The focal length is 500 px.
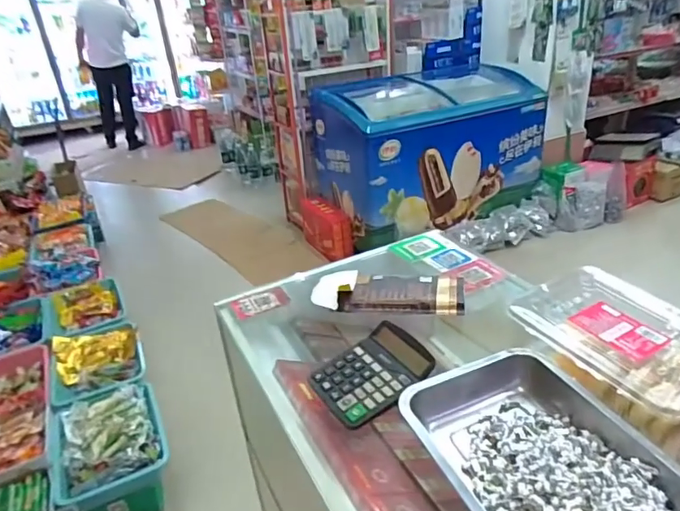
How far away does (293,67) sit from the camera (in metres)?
2.599

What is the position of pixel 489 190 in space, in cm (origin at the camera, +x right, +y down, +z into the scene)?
(85.3, -36.8, 279.6)

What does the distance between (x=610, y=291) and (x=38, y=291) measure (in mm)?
2208

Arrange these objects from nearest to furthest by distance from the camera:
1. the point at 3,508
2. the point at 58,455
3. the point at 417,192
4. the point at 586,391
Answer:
the point at 586,391, the point at 3,508, the point at 58,455, the point at 417,192

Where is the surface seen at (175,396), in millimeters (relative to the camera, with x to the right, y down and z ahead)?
(-628, 540, 1949)

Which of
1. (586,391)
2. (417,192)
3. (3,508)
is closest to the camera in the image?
(586,391)

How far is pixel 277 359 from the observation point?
81.0 centimetres

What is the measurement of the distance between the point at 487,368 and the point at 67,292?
206.1 centimetres

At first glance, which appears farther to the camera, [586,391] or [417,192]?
[417,192]

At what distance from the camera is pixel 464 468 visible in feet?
1.809

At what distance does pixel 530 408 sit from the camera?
24.19 inches

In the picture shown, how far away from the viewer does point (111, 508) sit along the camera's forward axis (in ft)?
4.749

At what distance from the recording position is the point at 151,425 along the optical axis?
62.35 inches

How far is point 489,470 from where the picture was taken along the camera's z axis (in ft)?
1.764

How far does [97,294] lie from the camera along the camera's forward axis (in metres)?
2.224

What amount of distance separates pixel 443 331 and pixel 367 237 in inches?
58.79

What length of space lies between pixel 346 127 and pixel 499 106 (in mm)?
847

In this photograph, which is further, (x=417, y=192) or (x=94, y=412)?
(x=417, y=192)

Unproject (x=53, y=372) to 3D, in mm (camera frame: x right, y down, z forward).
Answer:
(-971, 396, 1749)

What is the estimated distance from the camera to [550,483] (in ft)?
1.612

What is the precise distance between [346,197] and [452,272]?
180.0 centimetres

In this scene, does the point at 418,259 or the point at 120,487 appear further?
the point at 120,487

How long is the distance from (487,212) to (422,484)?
239.5 cm
